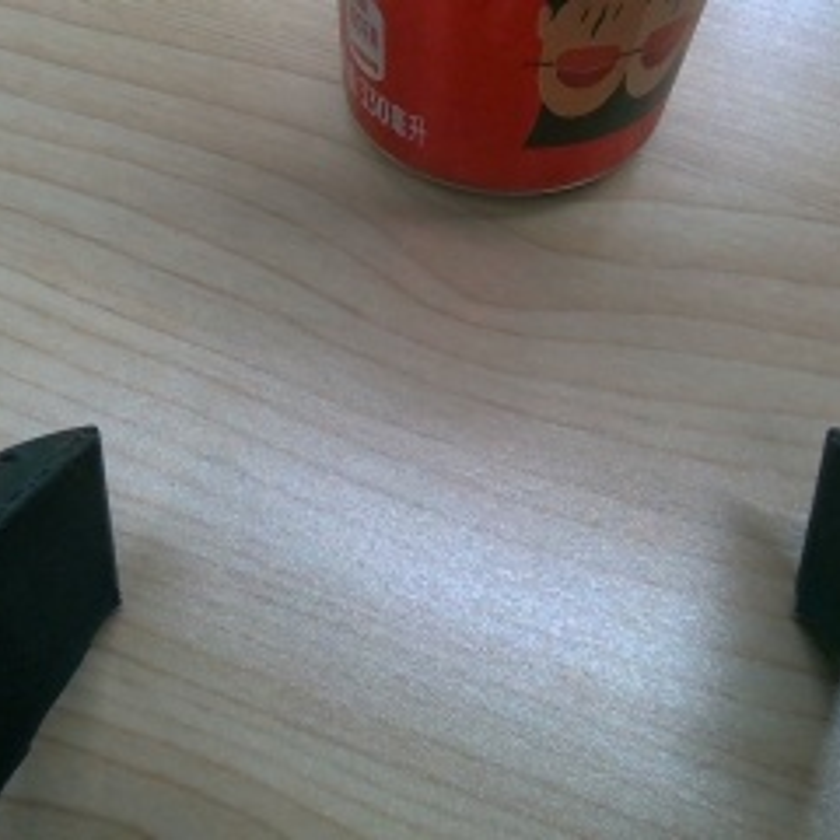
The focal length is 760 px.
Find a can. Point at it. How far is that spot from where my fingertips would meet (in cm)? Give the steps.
Where the fingertips would meet: pixel (447, 463), depth ≈ 11.2 cm
Can: pixel (509, 92), depth ≈ 10.8 cm
Ahead = object depth − fingertip depth = 10.8 − 11.2 = -0.4 cm
Right of the fingertips ≈ 0.9 cm
Down from the fingertips ≈ -5.3 cm
Total distance = √(ahead² + right² + down²) = √((-0.4)² + 0.9² + (-5.3)²) = 5.4 cm
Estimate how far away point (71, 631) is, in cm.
7.9
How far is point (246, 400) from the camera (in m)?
0.112
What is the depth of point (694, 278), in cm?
12.2
